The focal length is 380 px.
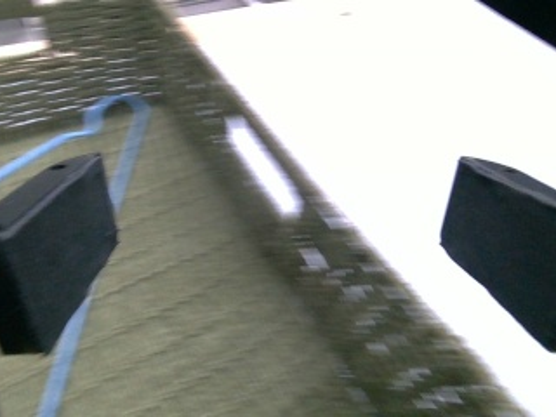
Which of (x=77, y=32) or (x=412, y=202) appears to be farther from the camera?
(x=412, y=202)

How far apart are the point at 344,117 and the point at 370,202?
0.119 m

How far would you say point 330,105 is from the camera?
430mm

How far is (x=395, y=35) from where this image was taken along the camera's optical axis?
1.846 ft

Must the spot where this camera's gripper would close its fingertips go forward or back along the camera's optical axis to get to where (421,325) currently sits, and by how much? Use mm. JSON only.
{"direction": "forward", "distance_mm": 55}

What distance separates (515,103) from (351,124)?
0.251 m

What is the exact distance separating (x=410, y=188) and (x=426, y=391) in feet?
0.755

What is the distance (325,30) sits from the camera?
535 mm

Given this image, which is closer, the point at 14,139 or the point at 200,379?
the point at 200,379

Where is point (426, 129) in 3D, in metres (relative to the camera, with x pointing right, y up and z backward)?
(0.168, 0.090, -0.437)

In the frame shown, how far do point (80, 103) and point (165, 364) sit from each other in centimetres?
24.7

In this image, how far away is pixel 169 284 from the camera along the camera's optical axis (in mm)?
260

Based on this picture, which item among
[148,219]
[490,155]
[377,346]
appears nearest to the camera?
[377,346]

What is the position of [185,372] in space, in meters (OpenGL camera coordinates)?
(-0.057, -0.100, -0.227)

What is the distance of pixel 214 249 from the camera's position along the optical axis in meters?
0.285

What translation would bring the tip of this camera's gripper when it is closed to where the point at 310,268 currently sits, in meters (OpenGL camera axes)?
(0.021, -0.042, -0.127)

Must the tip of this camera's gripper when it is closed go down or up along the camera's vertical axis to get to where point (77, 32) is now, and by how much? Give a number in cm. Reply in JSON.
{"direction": "up", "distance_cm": 13.9}

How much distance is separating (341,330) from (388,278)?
0.074 meters

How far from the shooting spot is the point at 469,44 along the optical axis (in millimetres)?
590

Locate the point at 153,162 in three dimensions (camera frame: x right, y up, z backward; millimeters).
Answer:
(-110, 40, -326)

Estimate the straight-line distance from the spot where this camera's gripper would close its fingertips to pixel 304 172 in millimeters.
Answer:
91

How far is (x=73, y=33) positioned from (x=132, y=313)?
0.752 ft

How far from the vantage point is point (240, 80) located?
1.403 ft

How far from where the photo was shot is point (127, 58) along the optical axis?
1.094ft

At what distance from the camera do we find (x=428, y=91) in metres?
0.486

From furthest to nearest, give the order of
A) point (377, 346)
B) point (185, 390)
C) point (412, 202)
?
point (412, 202), point (185, 390), point (377, 346)

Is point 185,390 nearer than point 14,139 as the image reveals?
Yes
